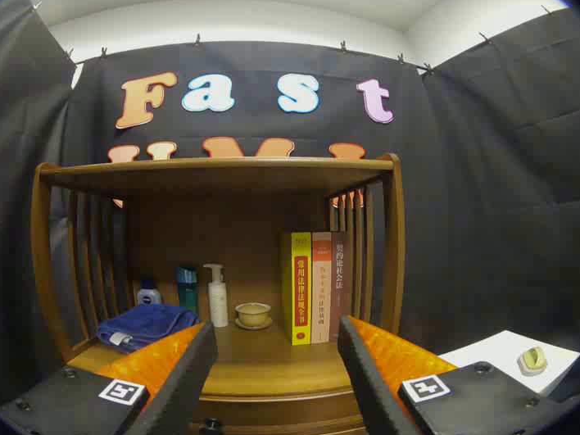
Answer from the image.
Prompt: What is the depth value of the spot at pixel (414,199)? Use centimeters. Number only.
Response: 113.3

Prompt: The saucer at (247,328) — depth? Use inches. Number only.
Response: 23.7

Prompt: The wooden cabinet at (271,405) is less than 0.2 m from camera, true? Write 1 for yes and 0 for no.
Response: 0

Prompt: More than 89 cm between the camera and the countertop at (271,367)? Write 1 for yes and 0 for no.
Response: 0

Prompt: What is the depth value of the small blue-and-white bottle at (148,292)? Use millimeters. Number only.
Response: 608

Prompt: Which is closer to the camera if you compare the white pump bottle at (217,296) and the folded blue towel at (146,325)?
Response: folded blue towel

